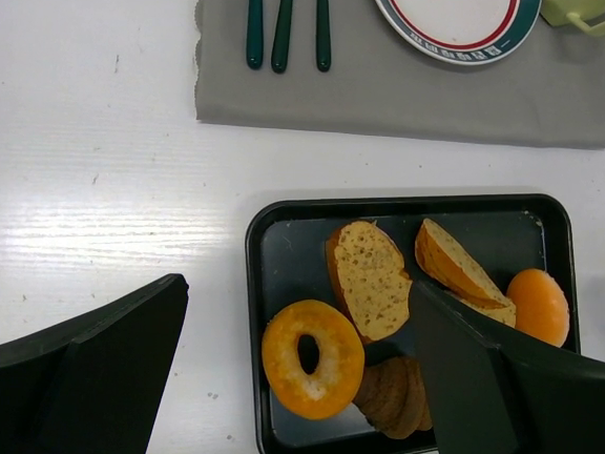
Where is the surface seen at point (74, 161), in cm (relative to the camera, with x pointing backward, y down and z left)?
(-35.2, -5.5, 19.3)

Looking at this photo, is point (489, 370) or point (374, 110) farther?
point (374, 110)

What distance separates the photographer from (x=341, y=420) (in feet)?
1.261

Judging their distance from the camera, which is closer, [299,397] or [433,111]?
[299,397]

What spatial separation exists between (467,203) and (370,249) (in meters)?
0.117

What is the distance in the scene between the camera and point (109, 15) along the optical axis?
1.200 ft

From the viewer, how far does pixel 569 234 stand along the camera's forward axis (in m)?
0.427

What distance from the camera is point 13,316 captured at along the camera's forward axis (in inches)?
13.13

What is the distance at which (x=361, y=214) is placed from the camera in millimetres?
399

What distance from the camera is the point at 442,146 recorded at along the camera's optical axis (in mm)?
427

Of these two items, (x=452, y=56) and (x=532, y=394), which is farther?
(x=452, y=56)

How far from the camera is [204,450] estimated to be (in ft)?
1.174

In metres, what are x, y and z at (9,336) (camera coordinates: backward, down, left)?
(-0.332, 0.089, 0.236)

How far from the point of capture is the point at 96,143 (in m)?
0.356

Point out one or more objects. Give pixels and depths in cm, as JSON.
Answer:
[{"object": "bagel", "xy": [312, 358], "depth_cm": 37.8}]

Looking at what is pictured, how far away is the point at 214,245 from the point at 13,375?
31.0 cm

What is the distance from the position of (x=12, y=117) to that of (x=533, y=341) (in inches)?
15.86

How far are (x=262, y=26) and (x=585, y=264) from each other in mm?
430
